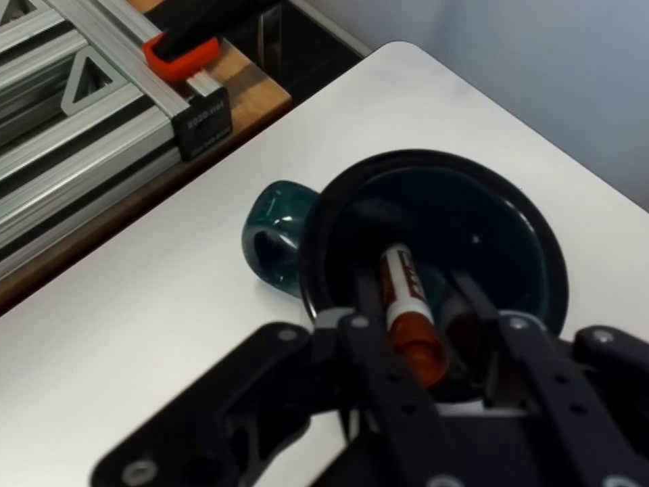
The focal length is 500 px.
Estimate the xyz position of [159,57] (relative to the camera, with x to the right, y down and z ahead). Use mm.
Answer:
(-91, -103, 272)

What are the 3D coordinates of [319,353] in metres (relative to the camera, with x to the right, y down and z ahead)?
(-0.001, 0.027, 0.123)

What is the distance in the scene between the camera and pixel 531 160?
32.6 centimetres

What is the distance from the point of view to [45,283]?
275mm

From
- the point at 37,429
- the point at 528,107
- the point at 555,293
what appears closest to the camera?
the point at 555,293

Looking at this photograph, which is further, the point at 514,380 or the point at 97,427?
the point at 97,427

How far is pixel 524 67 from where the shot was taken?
973 mm

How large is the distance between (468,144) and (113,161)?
21.8 centimetres

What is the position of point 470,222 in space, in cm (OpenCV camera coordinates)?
(6.6, -1.0, 22.6)

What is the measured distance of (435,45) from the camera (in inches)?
43.63

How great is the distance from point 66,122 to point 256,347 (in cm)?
20.9

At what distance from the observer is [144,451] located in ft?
0.274

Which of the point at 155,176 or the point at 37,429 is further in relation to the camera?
the point at 155,176

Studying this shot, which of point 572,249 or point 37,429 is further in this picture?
point 572,249

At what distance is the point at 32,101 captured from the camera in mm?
287

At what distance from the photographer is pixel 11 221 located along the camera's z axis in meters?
0.237

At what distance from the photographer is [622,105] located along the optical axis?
0.872 meters

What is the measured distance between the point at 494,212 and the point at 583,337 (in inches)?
3.90

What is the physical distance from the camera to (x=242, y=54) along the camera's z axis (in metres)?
0.342

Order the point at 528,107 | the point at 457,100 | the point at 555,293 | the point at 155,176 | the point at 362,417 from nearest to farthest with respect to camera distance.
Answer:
the point at 362,417 < the point at 555,293 < the point at 155,176 < the point at 457,100 < the point at 528,107

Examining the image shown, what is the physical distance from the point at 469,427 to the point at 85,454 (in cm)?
20.7

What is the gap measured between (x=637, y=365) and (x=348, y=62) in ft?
4.384

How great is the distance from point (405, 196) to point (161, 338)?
0.146 meters
